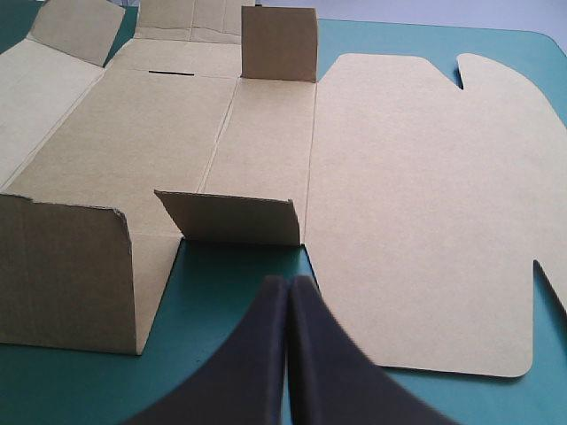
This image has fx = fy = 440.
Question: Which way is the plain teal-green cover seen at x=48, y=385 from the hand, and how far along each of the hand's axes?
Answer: 14 cm to the left / 13 cm down / 10 cm forward.

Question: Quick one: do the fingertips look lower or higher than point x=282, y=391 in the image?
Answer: Higher.

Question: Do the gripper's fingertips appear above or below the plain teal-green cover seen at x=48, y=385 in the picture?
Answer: Above.

